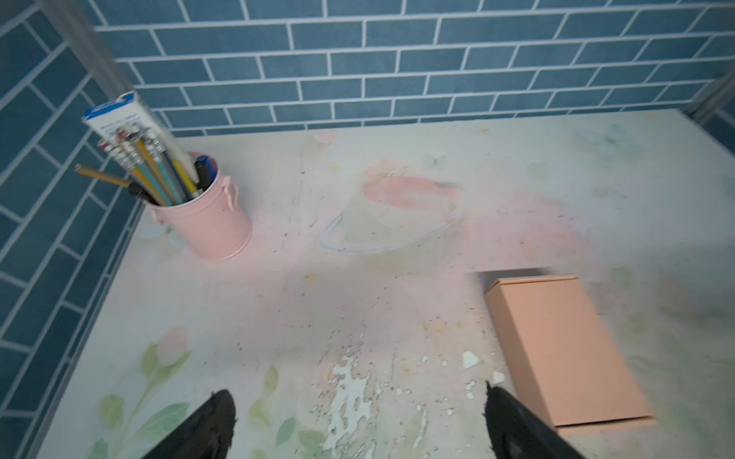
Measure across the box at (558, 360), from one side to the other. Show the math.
Actual size ≈ 12.1 cm
Edge pixels: (514, 385), (609, 333)
Size in pixels = √((609 - 514)² + (385 - 333)²) = 108 px
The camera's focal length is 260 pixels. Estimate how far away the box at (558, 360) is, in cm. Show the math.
Distance from the camera = focal length · actual size / size in pixels = 260 · 12.1 / 108 = 29.1 cm
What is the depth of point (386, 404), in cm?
30.0
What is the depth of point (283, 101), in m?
0.50
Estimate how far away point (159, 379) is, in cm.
31.2
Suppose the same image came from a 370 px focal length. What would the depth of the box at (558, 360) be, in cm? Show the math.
Distance from the camera = focal length · actual size / size in pixels = 370 · 12.1 / 108 = 41.5 cm
